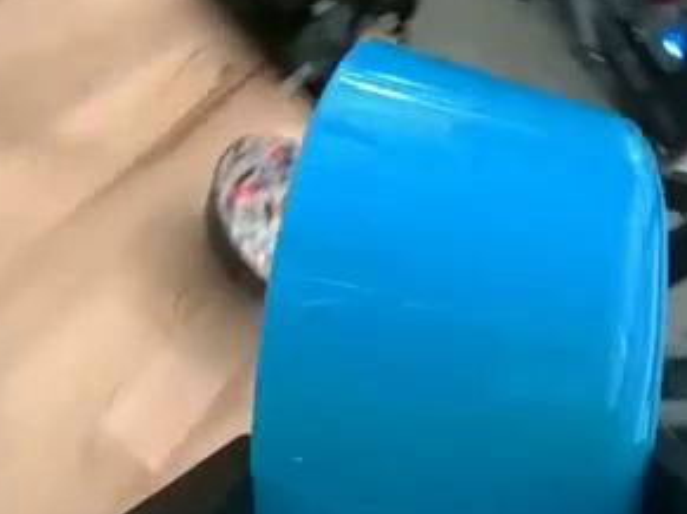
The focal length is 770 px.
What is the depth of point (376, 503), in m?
0.091
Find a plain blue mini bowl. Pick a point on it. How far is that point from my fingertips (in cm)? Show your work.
Where the fingertips would meet: pixel (455, 476), depth ~ 11.0 cm
Plain blue mini bowl: pixel (459, 371), depth ~ 8.9 cm
Ahead = object depth - fingertip depth = 8.9 - 11.0 = -2.1 cm
Right of the fingertips ~ -0.1 cm
Down from the fingertips ~ -1.6 cm
Distance = sqrt(ahead**2 + right**2 + down**2) = sqrt((-2.1)**2 + (-0.1)**2 + (-1.6)**2) = 2.6 cm
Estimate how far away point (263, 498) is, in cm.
9.1
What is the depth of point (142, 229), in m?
0.477
